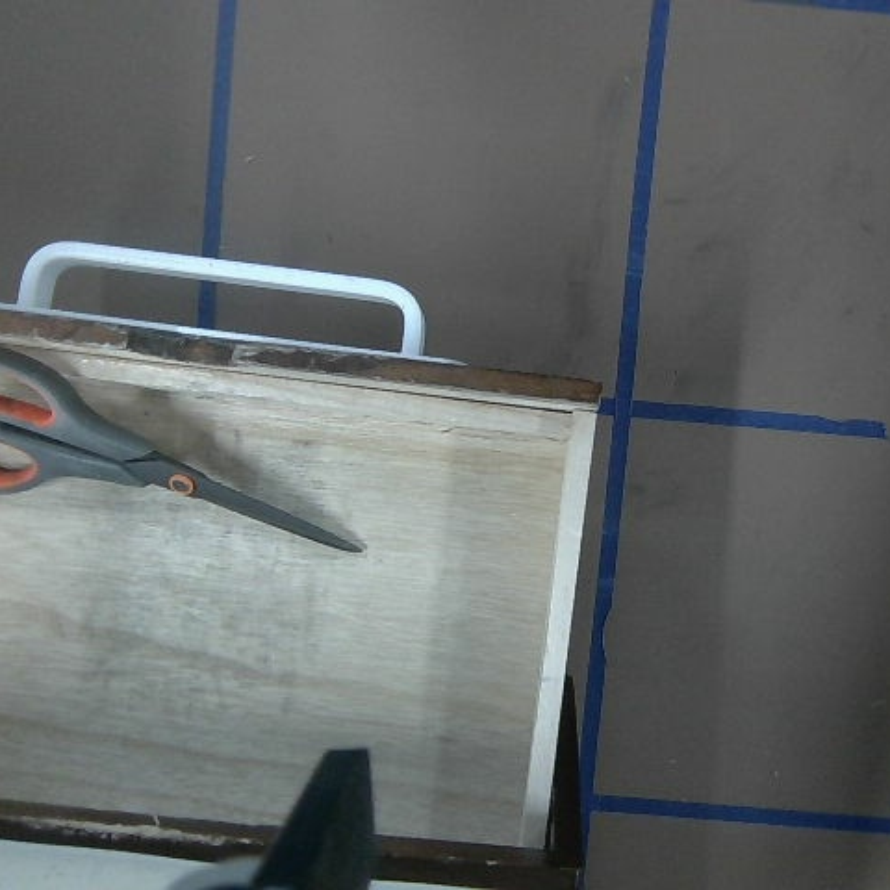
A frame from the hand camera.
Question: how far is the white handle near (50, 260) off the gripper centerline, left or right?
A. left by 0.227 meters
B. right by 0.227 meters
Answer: A.

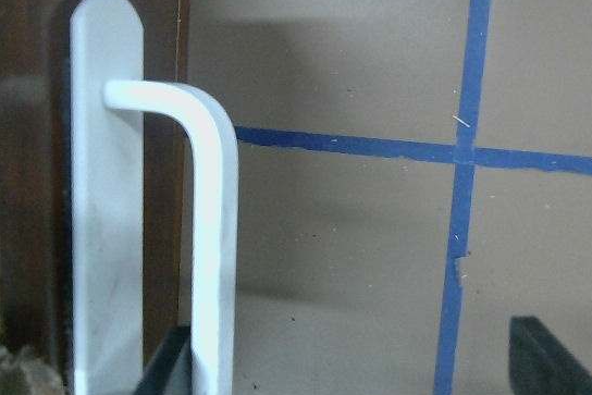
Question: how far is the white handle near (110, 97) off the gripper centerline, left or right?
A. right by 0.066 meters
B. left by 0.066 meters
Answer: B.

